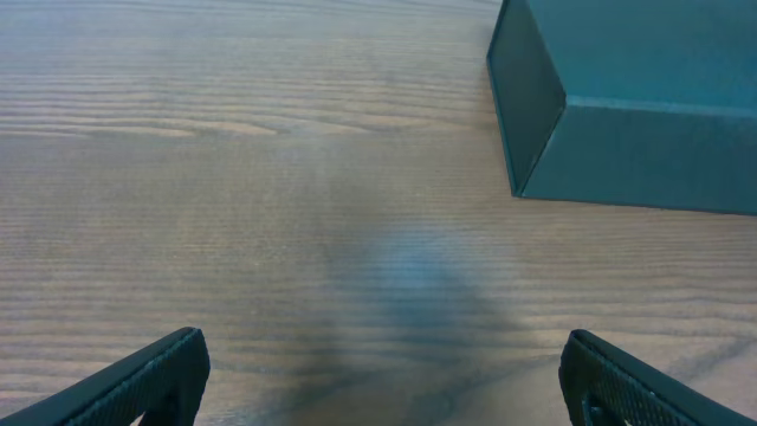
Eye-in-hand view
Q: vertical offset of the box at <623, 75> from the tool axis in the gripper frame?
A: 4.8 centimetres up.
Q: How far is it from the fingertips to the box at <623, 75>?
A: 21.4 centimetres.
